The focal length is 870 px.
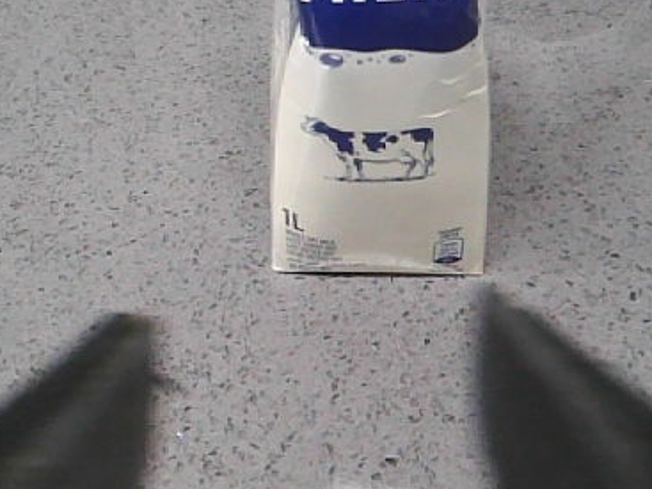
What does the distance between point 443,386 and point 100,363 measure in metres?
0.186

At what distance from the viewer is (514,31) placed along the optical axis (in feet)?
1.345

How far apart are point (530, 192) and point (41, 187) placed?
0.193 meters

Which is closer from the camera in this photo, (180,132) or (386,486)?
(386,486)

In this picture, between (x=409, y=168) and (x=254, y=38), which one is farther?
(x=254, y=38)

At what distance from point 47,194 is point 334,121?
0.154 metres

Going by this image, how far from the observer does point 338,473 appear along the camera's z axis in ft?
0.864

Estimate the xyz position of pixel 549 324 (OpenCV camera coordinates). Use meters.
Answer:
(0.075, 0.026, 0.296)

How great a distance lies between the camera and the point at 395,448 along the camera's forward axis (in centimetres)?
26.8

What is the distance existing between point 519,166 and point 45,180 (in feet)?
0.625

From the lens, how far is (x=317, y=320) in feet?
0.982

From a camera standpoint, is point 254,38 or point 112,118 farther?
point 254,38

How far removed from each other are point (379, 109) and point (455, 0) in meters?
0.039

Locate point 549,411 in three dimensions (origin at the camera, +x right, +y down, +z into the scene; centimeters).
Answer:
(2.5, 1.9, 10.1)

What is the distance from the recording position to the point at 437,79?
229 mm

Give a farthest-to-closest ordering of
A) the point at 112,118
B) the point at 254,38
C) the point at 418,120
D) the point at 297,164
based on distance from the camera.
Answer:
the point at 254,38, the point at 112,118, the point at 297,164, the point at 418,120

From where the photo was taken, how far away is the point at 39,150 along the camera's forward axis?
363mm

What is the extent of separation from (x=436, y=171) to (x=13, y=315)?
155mm

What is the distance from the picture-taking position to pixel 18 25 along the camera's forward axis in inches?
16.77

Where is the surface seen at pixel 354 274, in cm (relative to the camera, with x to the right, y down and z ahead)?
(1.0, 1.1, 31.2)

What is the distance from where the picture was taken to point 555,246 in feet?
1.043

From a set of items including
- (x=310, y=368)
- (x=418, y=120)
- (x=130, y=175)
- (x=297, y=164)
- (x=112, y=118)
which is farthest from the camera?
(x=112, y=118)

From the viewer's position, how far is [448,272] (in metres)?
0.308
